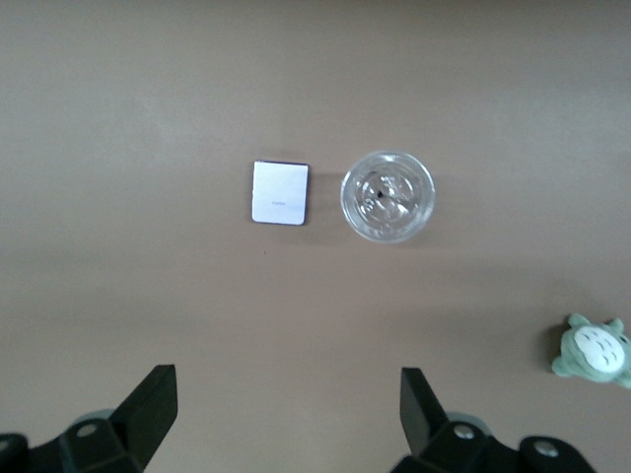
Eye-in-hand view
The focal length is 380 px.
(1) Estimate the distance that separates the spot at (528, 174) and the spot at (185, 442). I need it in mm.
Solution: about 674 mm
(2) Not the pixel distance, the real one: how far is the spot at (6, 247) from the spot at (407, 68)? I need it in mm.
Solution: about 655 mm
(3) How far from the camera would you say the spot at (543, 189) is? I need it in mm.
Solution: about 536 mm
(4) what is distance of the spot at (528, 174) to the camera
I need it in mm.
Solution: about 534 mm
